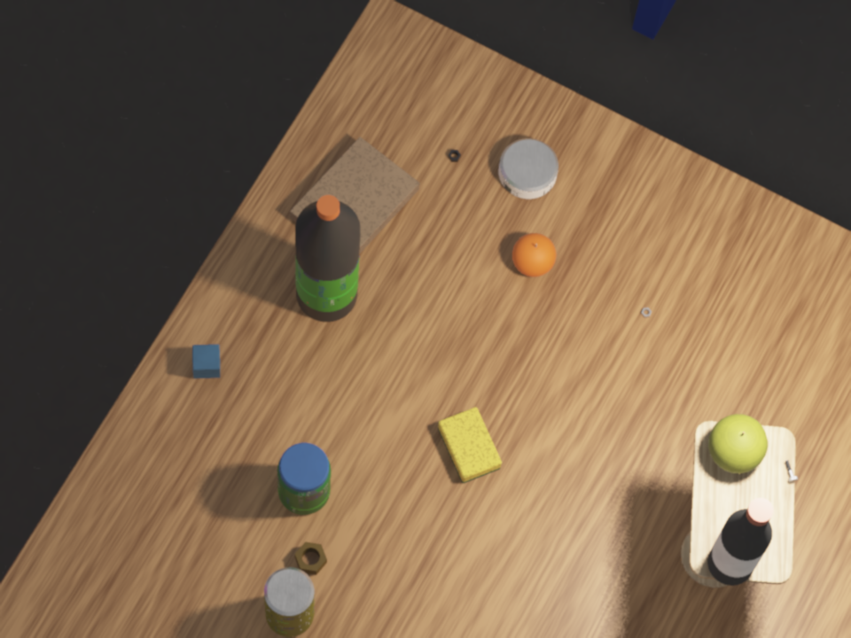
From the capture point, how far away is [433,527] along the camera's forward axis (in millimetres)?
3487

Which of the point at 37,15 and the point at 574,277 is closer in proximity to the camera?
the point at 574,277

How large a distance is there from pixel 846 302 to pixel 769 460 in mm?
449

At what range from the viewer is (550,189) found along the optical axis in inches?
144.54

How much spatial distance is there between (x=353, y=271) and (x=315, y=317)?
148 millimetres

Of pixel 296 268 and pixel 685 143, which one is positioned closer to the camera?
pixel 296 268

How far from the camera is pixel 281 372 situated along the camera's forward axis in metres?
3.560

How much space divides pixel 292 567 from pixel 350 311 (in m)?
0.434

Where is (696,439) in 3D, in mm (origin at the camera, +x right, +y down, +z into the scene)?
(352, 156, 3277)

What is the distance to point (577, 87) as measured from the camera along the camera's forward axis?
480.2 cm

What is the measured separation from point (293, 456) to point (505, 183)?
1.800 feet

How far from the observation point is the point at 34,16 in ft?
15.772

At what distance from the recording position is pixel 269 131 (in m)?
4.741

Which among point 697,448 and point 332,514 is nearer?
point 697,448

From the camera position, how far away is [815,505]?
3.522m

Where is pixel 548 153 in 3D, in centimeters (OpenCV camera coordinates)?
(17.8, -24.0, 366.3)

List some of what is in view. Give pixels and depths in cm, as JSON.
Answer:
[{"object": "jar", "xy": [304, 478], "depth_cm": 338.5}, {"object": "bottle", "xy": [327, 259], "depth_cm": 337.4}]

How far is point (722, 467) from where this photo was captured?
3.232 meters
